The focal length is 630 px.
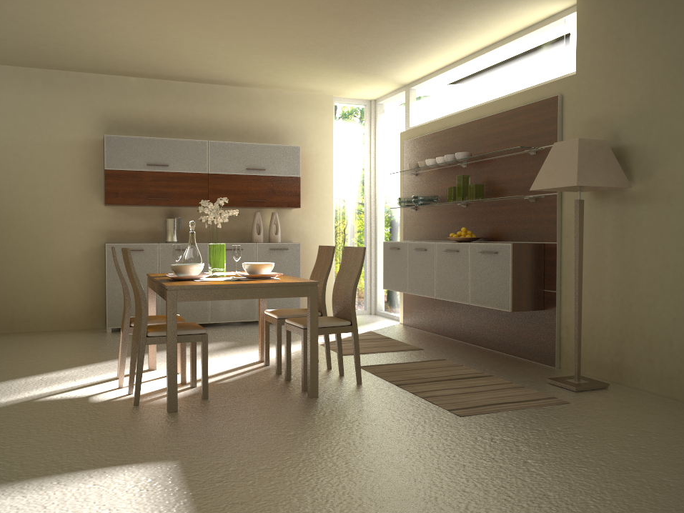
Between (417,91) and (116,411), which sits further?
(417,91)

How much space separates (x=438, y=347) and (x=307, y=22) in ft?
10.8

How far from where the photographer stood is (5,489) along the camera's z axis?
2757 mm

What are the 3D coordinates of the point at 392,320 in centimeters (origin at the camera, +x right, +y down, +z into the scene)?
(66, 84, 828)

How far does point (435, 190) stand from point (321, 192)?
77.8 inches

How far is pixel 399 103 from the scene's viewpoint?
819 cm

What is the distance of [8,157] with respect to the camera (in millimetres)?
7129

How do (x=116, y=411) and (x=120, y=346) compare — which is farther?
(x=120, y=346)

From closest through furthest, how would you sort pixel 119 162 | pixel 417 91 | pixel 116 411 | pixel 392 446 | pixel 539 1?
pixel 392 446 < pixel 116 411 < pixel 539 1 < pixel 119 162 < pixel 417 91

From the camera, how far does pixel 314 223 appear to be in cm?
848

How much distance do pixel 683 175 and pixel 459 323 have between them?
9.69 feet

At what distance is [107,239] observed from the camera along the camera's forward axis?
7527mm

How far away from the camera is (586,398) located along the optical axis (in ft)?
14.0

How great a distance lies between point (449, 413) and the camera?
392 cm

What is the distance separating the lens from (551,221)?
207 inches

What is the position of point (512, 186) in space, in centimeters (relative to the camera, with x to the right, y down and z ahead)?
(155, -63, 574)

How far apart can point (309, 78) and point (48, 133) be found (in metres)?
3.06

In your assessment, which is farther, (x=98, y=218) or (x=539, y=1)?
(x=98, y=218)

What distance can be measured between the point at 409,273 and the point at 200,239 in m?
2.73

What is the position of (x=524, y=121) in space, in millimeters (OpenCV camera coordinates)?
(1615, -1189, 5572)

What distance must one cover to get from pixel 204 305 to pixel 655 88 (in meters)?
5.34

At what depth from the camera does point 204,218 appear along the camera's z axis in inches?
193

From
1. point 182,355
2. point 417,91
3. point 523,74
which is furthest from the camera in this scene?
point 417,91
